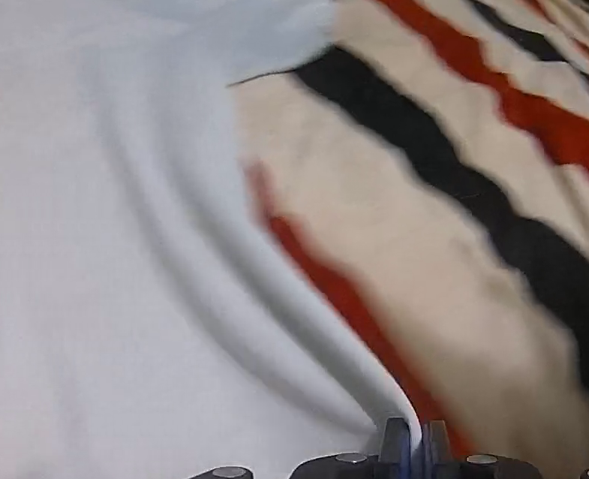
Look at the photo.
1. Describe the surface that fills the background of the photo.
It is a cream fabric with wavy black and red stripes.
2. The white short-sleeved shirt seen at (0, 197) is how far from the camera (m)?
0.260 m
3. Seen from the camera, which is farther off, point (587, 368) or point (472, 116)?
point (472, 116)
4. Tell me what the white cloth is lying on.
On a striped fabric.
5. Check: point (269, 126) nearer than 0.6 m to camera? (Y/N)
Y
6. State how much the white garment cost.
The photo doesn't show what the white garment cost, so I can't tell.
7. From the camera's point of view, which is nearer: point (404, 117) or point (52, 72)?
point (52, 72)
